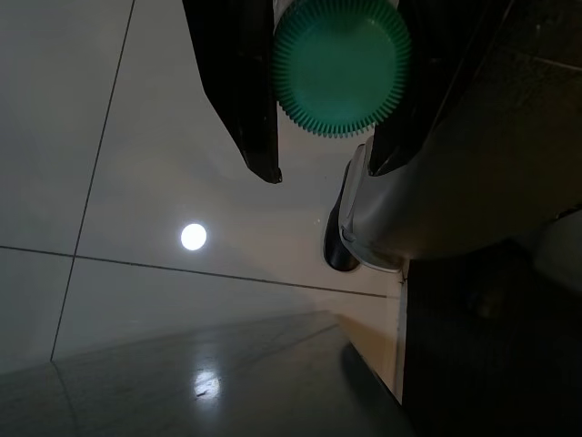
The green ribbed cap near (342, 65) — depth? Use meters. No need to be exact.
0.08 meters

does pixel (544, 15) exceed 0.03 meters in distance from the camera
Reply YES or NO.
YES

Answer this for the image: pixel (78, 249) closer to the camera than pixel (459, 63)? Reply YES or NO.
NO

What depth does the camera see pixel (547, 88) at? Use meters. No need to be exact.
0.10 meters

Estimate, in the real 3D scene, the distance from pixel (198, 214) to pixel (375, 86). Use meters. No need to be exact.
0.57 meters

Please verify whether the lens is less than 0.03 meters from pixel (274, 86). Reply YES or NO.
NO

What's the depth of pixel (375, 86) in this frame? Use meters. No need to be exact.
0.08 meters

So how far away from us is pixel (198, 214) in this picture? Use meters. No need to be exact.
0.63 meters

